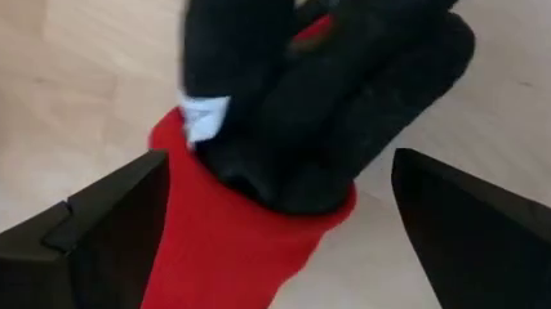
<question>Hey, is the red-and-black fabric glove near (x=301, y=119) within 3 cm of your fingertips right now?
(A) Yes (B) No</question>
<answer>(A) Yes</answer>
